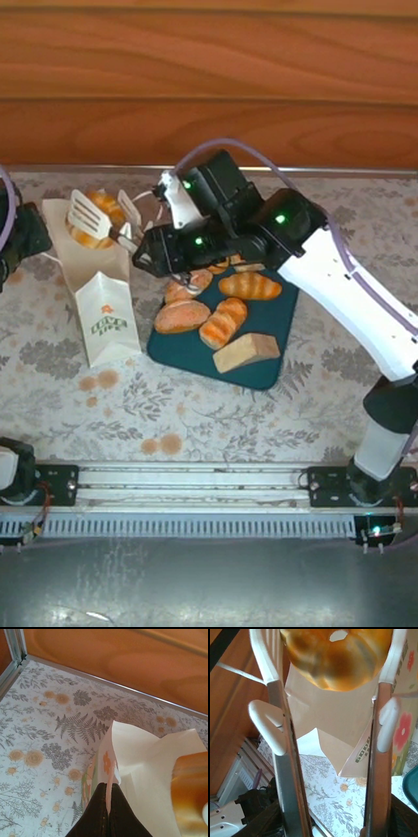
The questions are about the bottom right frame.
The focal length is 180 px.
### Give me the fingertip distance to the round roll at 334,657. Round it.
Approx. 0.08 m

